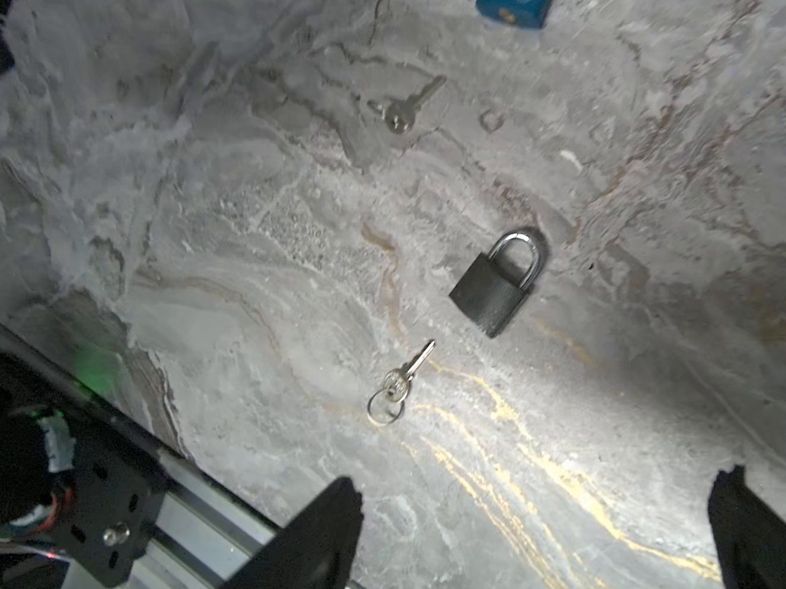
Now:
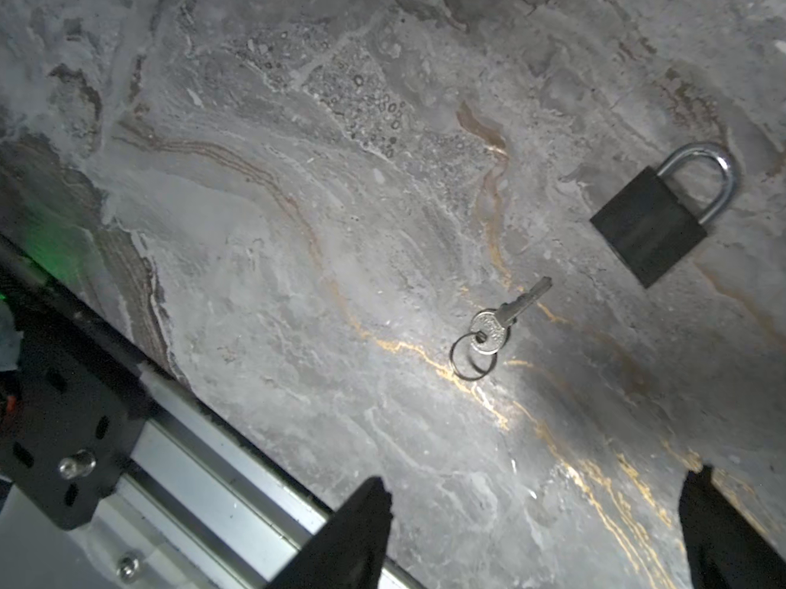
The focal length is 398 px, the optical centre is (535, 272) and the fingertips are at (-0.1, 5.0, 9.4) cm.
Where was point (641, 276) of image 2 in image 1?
[486, 330]
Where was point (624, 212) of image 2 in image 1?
[468, 287]
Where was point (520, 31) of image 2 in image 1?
[397, 168]
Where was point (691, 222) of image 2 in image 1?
[513, 286]
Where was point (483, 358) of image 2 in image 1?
[394, 407]
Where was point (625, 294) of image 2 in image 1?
[485, 343]
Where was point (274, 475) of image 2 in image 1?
[259, 522]
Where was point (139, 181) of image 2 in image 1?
[152, 313]
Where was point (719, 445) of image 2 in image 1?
[561, 446]
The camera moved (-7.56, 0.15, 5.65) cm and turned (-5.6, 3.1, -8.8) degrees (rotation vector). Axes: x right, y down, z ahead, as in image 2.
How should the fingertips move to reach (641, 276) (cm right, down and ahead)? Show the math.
In image 1: (486, 330)
Lens distortion: small
Corrected for the turn = (486, 330) rotated by (5.6, -3.1, 8.8) degrees = (459, 281)
Disparity in x = 459 - 641 = -182 px
Pixels from centre = 459 - 535 = -76 px
Depth = (focal length * move right - pixels from centre * move ahead) / disparity = (398 * (-7.56) - (-76) * 5.65) / (-182) = (-3008.88 - (-429.4)) / (-182) = -2579.48 / (-182) = 14.2 cm
Right of the camera = (x - centre x) * depth / focal length = (641 - 535) * 14.2 / 398 = 3.8 cm
Down from the camera = (y - centre y) * depth / focal length = (276 - 272) * 14.2 / 398 = 0.1 cm
Offset = (right, down, depth) - fingertips = (3.8, 0.1, 14.2) - (-0.1, 5.0, 9.4) = (3.9, -4.9, 4.8) cm
Between the fingers? no
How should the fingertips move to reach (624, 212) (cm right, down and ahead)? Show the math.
In image 1: (468, 287)
Lens distortion: small
Corrected for the turn = (468, 287) rotated by (5.6, -3.1, 8.8) degrees = (447, 236)
Disparity in x = 447 - 624 = -177 px
Pixels from centre = 447 - 535 = -88 px
Depth = (focal length * move right - pixels from centre * move ahead) / disparity = (398 * (-7.56) - (-88) * 5.65) / (-177) = (-3008.88 - (-497.2)) / (-177) = -2511.68 / (-177) = 14.2 cm
Right of the camera = (x - centre x) * depth / focal length = (624 - 535) * 14.2 / 398 = 3.2 cm
Down from the camera = (y - centre y) * depth / focal length = (212 - 272) * 14.2 / 398 = -2.1 cm
Offset = (right, down, depth) - fingertips = (3.2, -2.1, 14.2) - (-0.1, 5.0, 9.4) = (3.3, -7.1, 4.8) cm
Between the fingers? no
